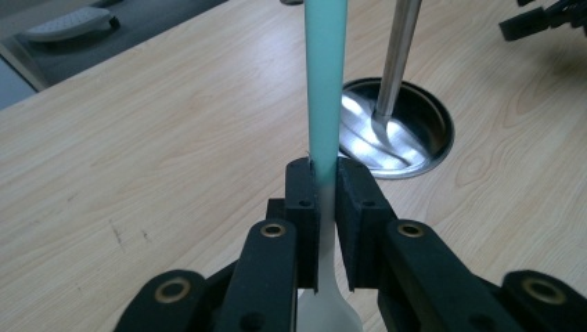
Which of pixel column 229, row 235 and the teal-handled utensil seen at column 326, row 83 is the camera farther from?

pixel column 229, row 235

Seen from the camera, which is farther off, pixel column 71, row 143 or pixel column 399, row 213?

pixel column 71, row 143

What is the depth value of pixel column 284, row 130, in m? Number only.

0.335

What is the distance between the camera and pixel column 105, row 162, in m? Number only.

0.329

What is the depth value of pixel column 522, row 216, in m? Number only.

0.256

Less than 0.2 meters between the lens and pixel column 242, row 234? Answer yes or no.

no

